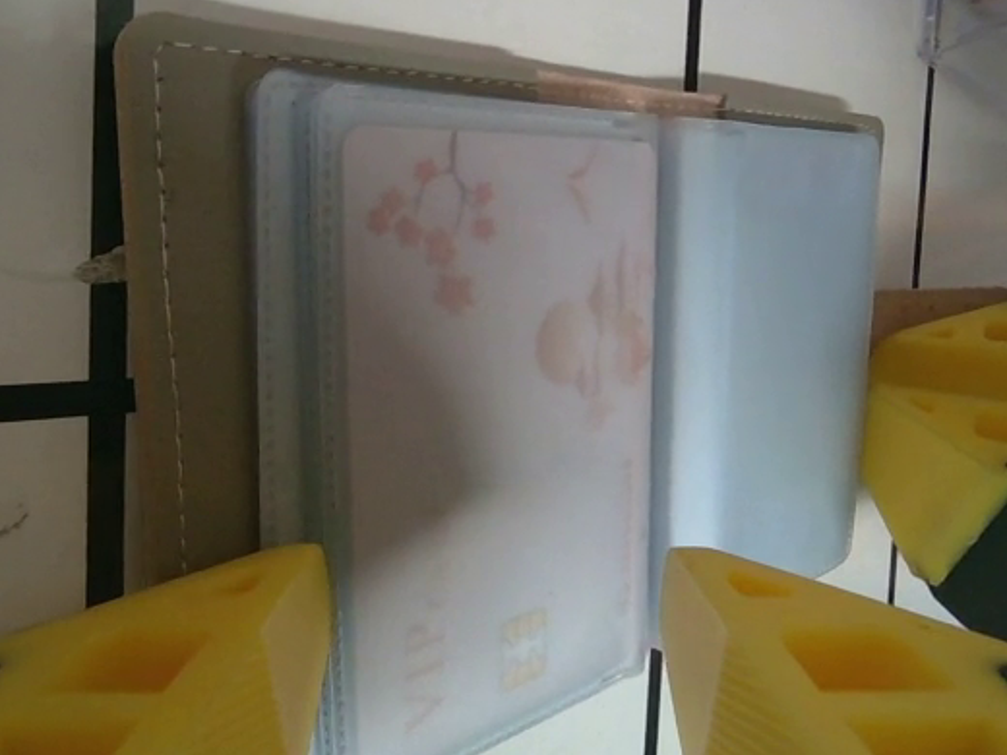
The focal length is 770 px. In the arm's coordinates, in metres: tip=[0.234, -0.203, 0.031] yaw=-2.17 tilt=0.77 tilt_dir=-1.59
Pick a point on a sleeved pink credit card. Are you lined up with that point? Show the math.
Sleeved pink credit card: at (498, 415)
Going straight down, the gripper lands at: (440, 551)
Gap right in the picture ≈ 0.009 m
Gap up in the picture ≈ 0.017 m
Picture right, in the arm's axes = (cos(yaw), sin(yaw)) = (cos(-2.17), sin(-2.17)) = (-0.564, -0.826)
Picture up, in the arm's axes = (-sin(yaw), cos(yaw)) = (0.826, -0.564)
Move = gap right × picture right + gap up × picture up = 0.009 × (-0.564, -0.826) + 0.017 × (0.826, -0.564) = (0.009, -0.017) m
Goal = tip + move = (0.234, -0.203) + (0.009, -0.017) = (0.243, -0.220) m
Distance to move = √(0.009² + (-0.017)²) = 0.019 m
Lined up (within 0.02 m)? 0.019 < 0.02, so yes
